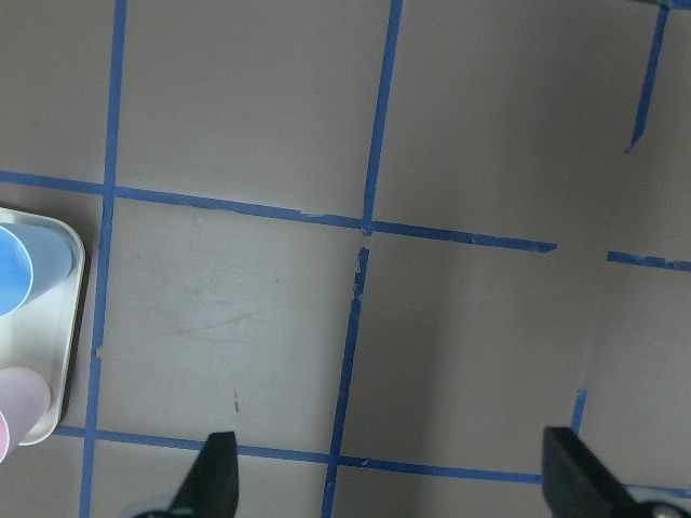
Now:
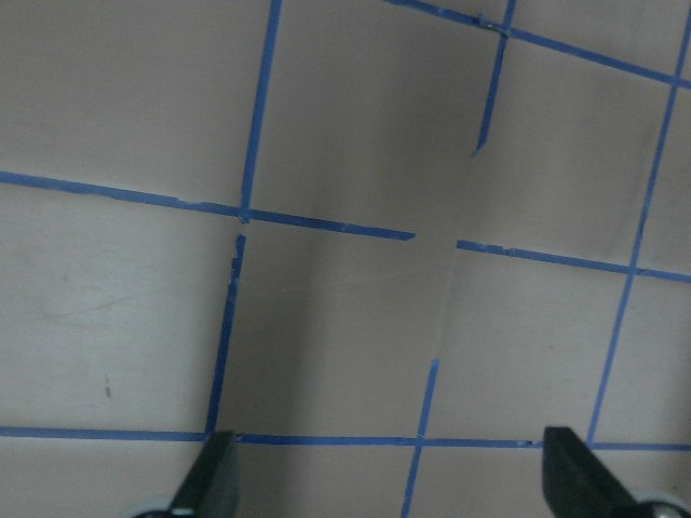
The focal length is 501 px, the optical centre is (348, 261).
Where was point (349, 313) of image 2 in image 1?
[482, 333]
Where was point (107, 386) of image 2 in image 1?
[236, 401]
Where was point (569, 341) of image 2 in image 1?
out of view
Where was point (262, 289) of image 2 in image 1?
[387, 306]
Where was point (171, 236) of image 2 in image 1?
[294, 251]
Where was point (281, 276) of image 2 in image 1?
[406, 292]
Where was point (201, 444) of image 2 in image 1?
[325, 466]
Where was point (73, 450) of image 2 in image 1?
hidden
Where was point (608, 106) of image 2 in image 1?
out of view
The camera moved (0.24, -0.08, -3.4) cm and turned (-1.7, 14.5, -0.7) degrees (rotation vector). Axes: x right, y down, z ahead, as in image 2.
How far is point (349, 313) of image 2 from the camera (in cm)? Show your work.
In image 1: (482, 333)
Lens distortion: small
Corrected for the turn = (482, 333) rotated by (1.7, -14.5, 0.7) degrees = (351, 316)
Shift in y = 316 - 313 = 3 px, too small to triangulate
Depth by eye ≈ 55.4 cm
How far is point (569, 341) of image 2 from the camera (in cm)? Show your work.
In image 1: out of view, so can't triangulate
Depth by eye ≈ 64.6 cm
